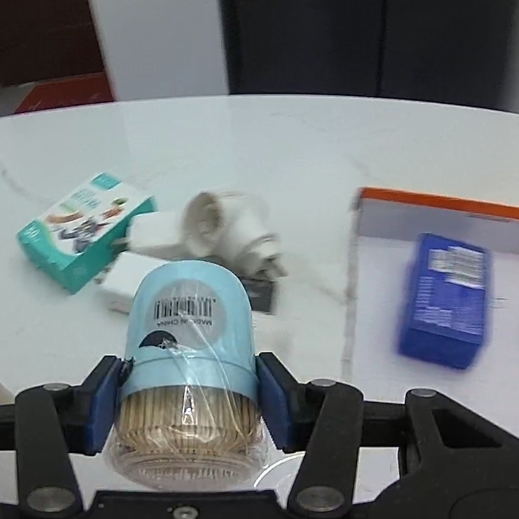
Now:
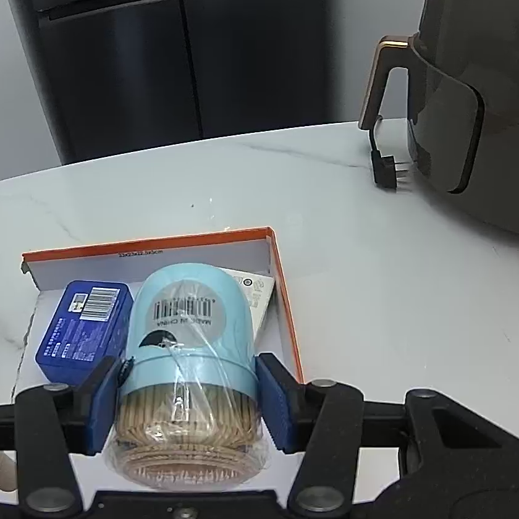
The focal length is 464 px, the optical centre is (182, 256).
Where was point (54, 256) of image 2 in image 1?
[396, 198]
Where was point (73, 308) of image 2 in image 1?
[436, 266]
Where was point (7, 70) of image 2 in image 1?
out of view
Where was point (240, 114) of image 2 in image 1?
[419, 87]
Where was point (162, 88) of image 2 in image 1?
[349, 42]
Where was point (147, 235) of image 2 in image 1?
[456, 196]
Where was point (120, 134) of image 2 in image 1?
[296, 80]
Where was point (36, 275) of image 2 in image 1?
[362, 215]
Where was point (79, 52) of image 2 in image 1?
out of view
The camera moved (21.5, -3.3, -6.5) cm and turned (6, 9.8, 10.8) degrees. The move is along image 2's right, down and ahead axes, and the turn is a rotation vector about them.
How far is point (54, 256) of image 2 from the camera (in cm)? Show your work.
Same point in image 1: (396, 198)
Lens distortion: too large to triangulate
Depth: about 41.4 cm
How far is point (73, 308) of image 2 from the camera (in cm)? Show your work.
Same point in image 1: (436, 266)
Lens distortion: too large to triangulate
Depth: about 37.5 cm
